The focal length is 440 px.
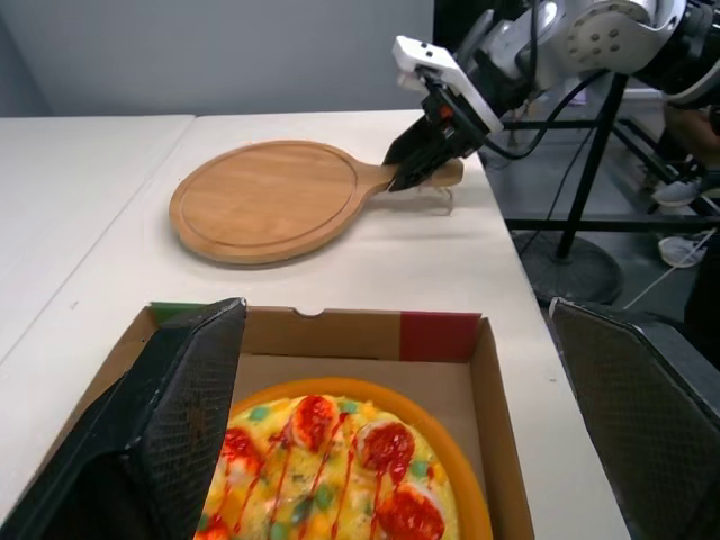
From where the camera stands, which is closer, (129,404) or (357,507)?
(129,404)

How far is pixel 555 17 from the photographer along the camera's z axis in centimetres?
32.0

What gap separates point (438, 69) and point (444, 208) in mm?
140

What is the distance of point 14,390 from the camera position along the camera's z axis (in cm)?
29.1

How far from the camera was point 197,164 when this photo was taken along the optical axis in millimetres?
531

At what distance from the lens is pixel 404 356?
296mm

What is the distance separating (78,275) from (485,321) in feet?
1.121

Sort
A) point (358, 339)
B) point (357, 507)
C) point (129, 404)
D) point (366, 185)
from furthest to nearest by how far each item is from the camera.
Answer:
point (366, 185) → point (358, 339) → point (357, 507) → point (129, 404)

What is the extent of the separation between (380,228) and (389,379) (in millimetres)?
163

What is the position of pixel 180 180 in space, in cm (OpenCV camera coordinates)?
(-20.7, -10.3, 50.2)

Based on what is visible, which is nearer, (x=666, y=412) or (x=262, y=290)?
(x=666, y=412)

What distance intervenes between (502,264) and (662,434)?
0.315m

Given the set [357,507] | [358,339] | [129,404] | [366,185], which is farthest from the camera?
[366,185]

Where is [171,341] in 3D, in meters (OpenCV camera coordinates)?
(-0.032, 0.012, 0.073)

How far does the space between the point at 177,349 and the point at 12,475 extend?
0.267 meters

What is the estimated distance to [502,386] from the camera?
0.234m

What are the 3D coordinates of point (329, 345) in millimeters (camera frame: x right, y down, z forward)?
(-22, 50, 295)

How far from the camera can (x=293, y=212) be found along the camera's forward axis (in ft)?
1.368

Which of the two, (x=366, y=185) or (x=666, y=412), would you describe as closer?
(x=666, y=412)

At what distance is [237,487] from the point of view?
0.222m

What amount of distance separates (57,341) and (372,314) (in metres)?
0.239

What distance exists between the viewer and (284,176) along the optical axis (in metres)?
0.468

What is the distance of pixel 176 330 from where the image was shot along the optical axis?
0.251 ft
